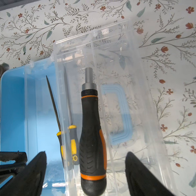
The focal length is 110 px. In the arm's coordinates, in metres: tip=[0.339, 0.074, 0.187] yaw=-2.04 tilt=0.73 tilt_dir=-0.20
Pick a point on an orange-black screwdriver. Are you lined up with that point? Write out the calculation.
Orange-black screwdriver: at (92, 135)
Going straight down, the gripper lands at: (92, 148)
Offset right in the image: about 0.000 m
Offset up in the image: about 0.013 m
Image right, in the arm's axes = (cos(yaw), sin(yaw)) = (cos(-2.04), sin(-2.04)) = (-0.452, -0.892)
Image up, in the arm's axes = (-sin(yaw), cos(yaw)) = (0.892, -0.452)
Move = offset right * image right + offset up * image up = 0.000 * (-0.452, -0.892) + 0.013 * (0.892, -0.452) = (0.012, -0.006) m
Target = tip + move = (0.339, 0.074) + (0.012, -0.006) = (0.351, 0.068) m
Distance to move = sqrt(0.012^2 + (-0.006)^2) = 0.013 m
Lined up (within 0.02 m)? 0.013 < 0.02, so yes
